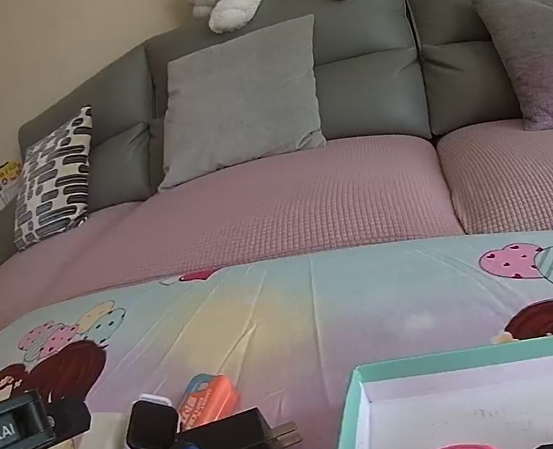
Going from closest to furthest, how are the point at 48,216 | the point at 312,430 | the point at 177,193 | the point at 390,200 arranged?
the point at 312,430, the point at 390,200, the point at 177,193, the point at 48,216

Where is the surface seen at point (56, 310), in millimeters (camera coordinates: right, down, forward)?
(-344, 103, 520)

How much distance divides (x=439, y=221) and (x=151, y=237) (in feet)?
1.535

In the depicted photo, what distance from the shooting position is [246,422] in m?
0.184

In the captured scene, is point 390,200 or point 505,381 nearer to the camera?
point 505,381

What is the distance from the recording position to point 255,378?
0.260m

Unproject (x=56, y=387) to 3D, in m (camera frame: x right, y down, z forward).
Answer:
(-0.240, 0.145, 0.334)

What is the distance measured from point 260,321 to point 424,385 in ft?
0.529

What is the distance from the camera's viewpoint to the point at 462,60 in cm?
80.6

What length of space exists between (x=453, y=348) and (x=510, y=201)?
0.283 metres

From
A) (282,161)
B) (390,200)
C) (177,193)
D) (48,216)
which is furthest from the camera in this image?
(48,216)

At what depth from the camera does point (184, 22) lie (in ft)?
4.148

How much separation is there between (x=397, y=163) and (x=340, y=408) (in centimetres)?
50.3

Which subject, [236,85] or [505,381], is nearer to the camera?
[505,381]

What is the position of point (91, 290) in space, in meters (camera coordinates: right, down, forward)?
(-0.301, 0.085, 0.569)

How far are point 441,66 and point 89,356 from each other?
919 mm

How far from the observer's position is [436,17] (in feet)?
2.838

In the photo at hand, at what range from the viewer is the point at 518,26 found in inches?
26.18

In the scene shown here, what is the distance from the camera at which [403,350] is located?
0.233 metres

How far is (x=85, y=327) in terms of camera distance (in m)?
0.426

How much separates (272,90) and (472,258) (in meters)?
0.672

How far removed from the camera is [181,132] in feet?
2.976

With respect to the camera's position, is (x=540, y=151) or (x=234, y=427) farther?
(x=540, y=151)
